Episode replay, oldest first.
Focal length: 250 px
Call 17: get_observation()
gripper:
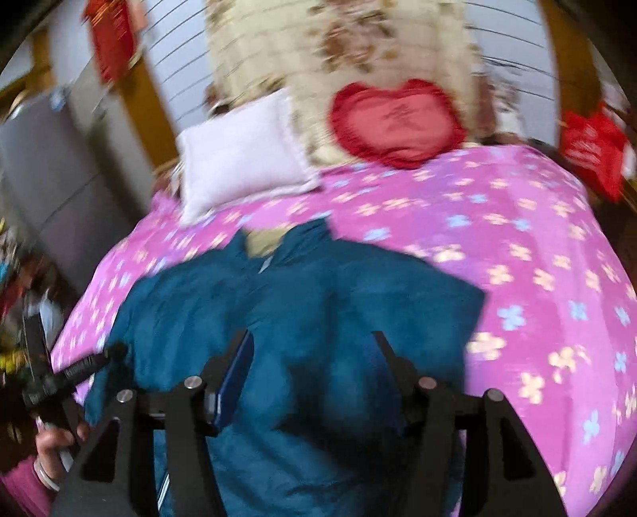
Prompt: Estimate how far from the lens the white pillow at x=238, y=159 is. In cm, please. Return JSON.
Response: {"result_cm": 61.9}

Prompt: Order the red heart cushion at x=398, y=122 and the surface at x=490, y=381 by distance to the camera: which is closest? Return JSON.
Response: {"result": "surface at x=490, y=381"}

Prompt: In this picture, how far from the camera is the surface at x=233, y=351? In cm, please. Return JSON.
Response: {"result_cm": 10.0}

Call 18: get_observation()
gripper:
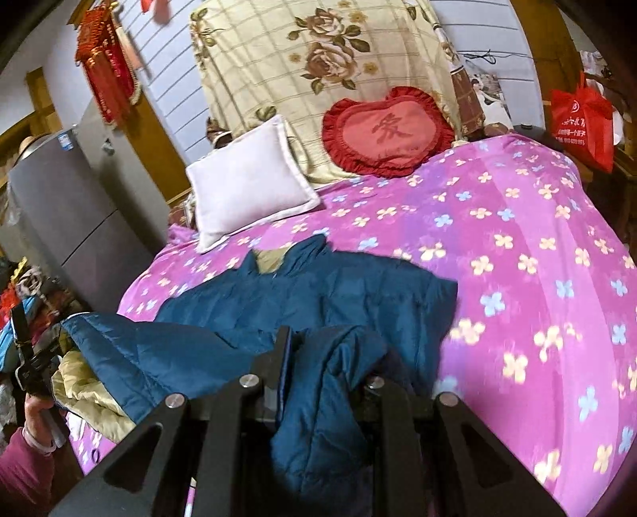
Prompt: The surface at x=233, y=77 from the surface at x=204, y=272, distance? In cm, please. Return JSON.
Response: {"result_cm": 71.2}

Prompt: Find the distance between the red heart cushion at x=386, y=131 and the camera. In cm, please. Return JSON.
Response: {"result_cm": 67.0}

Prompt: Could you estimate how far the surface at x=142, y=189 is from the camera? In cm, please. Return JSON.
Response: {"result_cm": 137.3}

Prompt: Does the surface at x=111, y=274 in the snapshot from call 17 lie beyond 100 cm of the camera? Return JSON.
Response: {"result": false}

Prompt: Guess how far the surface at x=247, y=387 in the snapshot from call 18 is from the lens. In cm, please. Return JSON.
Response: {"result_cm": 7.6}

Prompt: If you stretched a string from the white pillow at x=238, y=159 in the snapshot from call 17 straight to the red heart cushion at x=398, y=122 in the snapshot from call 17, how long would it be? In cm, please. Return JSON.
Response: {"result_cm": 49.0}

